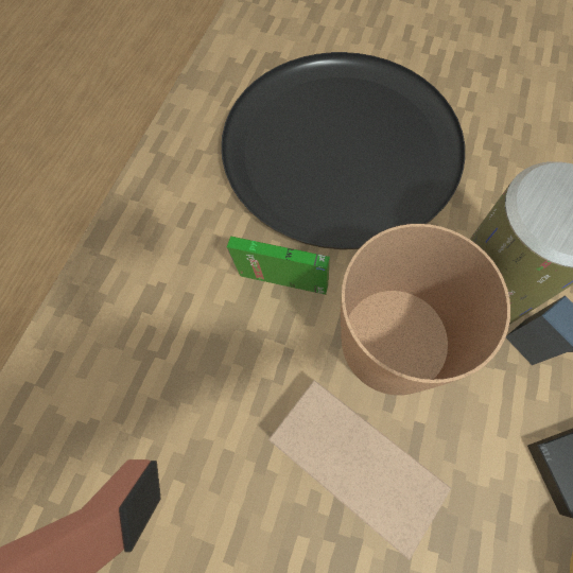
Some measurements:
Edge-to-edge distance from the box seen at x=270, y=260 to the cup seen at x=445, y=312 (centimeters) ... 2 cm
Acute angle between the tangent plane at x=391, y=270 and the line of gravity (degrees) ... 3 deg
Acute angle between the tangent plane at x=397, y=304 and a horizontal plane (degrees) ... 0 deg
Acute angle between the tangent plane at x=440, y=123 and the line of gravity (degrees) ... 68 deg
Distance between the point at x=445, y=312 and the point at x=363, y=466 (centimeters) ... 13 cm
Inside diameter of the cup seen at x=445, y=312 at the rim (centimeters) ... 9 cm
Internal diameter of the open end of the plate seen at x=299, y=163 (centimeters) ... 22 cm
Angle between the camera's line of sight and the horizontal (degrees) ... 68 deg
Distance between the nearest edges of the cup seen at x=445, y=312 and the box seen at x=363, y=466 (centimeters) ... 2 cm
